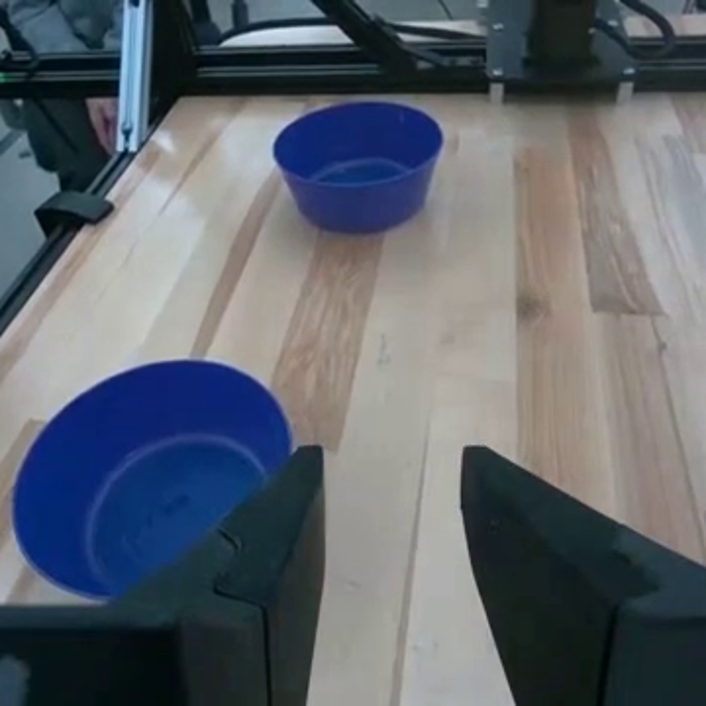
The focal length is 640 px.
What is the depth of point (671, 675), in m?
0.051
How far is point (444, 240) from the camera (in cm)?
42.4
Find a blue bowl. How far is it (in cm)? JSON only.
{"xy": [165, 444], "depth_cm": 32.3}
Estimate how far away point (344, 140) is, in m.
0.489
